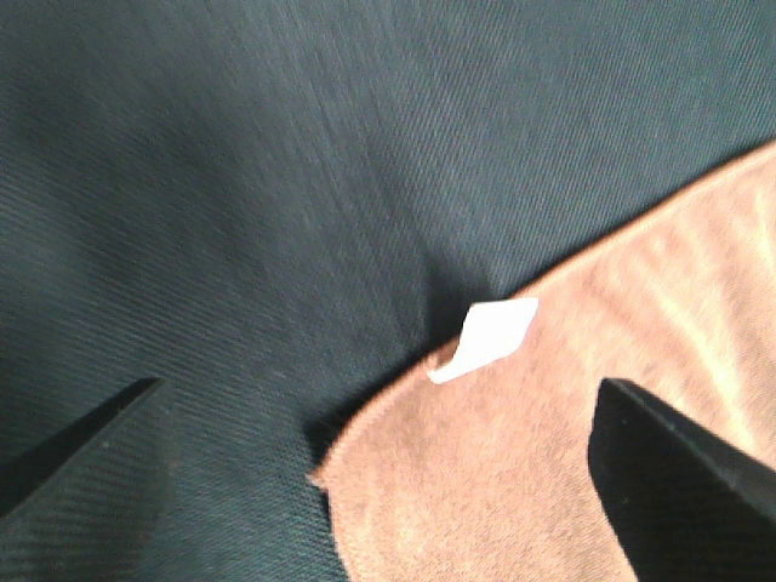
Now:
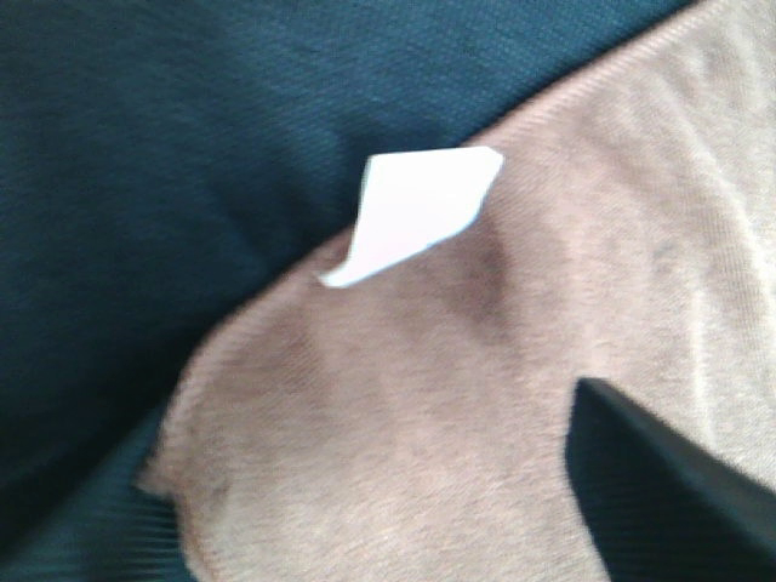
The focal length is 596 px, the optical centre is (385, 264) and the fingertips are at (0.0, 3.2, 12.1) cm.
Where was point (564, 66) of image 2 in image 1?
[572, 248]
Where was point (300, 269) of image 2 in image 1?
[418, 367]
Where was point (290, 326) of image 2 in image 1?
[408, 405]
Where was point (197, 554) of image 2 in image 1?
[343, 543]
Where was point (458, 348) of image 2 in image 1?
[515, 431]
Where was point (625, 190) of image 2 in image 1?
[617, 327]
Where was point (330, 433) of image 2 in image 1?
[428, 479]
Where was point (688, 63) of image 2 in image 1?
[652, 245]
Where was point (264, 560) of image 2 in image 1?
[386, 567]
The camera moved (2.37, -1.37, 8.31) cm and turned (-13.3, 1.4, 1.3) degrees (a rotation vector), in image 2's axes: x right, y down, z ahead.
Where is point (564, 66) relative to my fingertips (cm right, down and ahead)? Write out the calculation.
Same point in image 1: (572, 248)
Lens distortion: small
Corrected for the turn = (572, 248) rotated by (13.3, -1.4, -1.3) degrees = (560, 102)
Disparity in y = 102 - 66 = 36 px
Pixels from centre = 102 - 264 = -162 px
Depth = (focal length * move down - pixels from centre * move ahead) / disparity = (596 * (-1.37) - (-162) * 8.31) / 36 = (-816.52 - (-1346.22)) / 36 = 529.7 / 36 = 14.7 cm
Right of the camera = (x - centre x) * depth / focal length = (564 - 385) * 14.7 / 596 = 4.4 cm
Down from the camera = (y - centre y) * depth / focal length = (66 - 264) * 14.7 / 596 = -4.9 cm
From the fingertips = (right, down, depth) - fingertips = (4.4, -4.9, 14.7) - (0.0, 3.2, 12.1) = (4.4, -8.1, 2.6) cm
Between the fingers? no
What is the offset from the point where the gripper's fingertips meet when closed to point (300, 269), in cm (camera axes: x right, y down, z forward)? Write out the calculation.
Same point in image 1: (418, 367)
Lens distortion: small
Corrected for the turn = (418, 367) rotated by (13.3, -1.4, -1.3) degrees = (404, 227)
Disparity in x = 404 - 300 = 104 px
Pixels from centre = 404 - 385 = 19 px
Depth = (focal length * move right - pixels from centre * move ahead) / disparity = (596 * 2.37 - 19 * 8.31) / 104 = (1412.52 - 157.89) / 104 = 1254.63 / 104 = 12.1 cm
Right of the camera = (x - centre x) * depth / focal length = (300 - 385) * 12.1 / 596 = -1.7 cm
Down from the camera = (y - centre y) * depth / focal length = (269 - 264) * 12.1 / 596 = 0.1 cm
From the fingertips = (right, down, depth) - fingertips = (-1.7, 0.1, 12.1) - (0.0, 3.2, 12.1) = (-1.7, -3.1, 0.0) cm
Between the fingers? no
